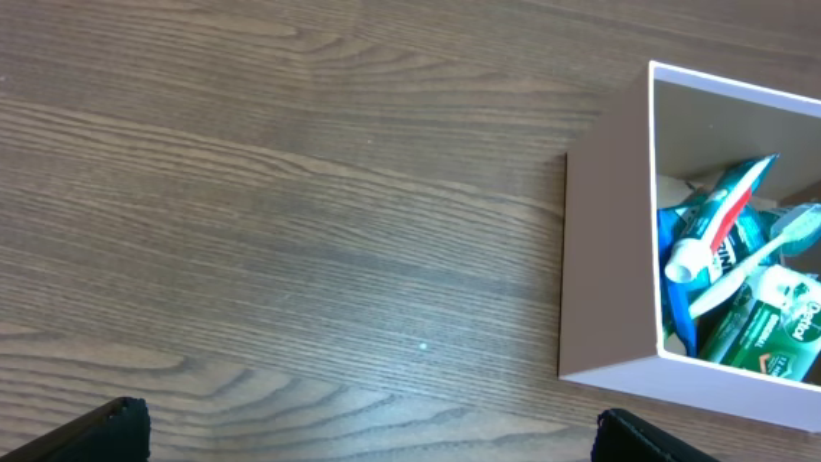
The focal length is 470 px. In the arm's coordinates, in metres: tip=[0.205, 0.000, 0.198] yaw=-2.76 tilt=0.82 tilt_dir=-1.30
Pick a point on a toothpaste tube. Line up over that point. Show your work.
Toothpaste tube: pixel (703, 237)
Spot straight below the gripper: (325, 434)
Gap right in the image ~ 0.223 m
Gap up in the image ~ 0.114 m
Image right, in the arm's axes = (cos(yaw), sin(yaw)) = (cos(-2.76), sin(-2.76)) = (-0.928, -0.372)
Image up, in the arm's axes = (-sin(yaw), cos(yaw)) = (0.372, -0.928)
Move = gap right * image right + gap up * image up = 0.223 * (-0.928, -0.372) + 0.114 * (0.372, -0.928) = (-0.165, -0.189) m
New position = tip + move = (0.205, 0.000) + (-0.165, -0.189) = (0.040, -0.189) m
Distance to move = sqrt((-0.165)**2 + (-0.189)**2) = 0.251 m
Lined up to begin with (within 0.02 m)? 0.251 >= 0.02, so no
